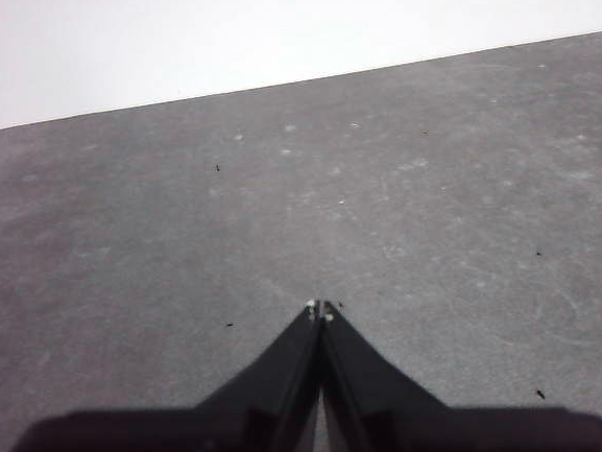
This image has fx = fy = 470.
### Point 151,318 and point 309,172: which is further from the camera?
point 309,172

### What's the distance to point 443,31 from the camera position (inches)? Just the number.
29.5

### what depth is point 406,15 at
Measure in inches. Just the number.
28.5

### Which would the camera see as farther away: point 557,126 or point 347,191?
point 557,126

### Distance of point 544,269 from the lens (inches)? Just the number.
12.4

### What distance is there between point 544,269 and point 309,172 (inches)? Just the number.
9.5

### Give me the direct distance from point 151,318 to point 557,126. Measure in inches. Just the number.
17.9

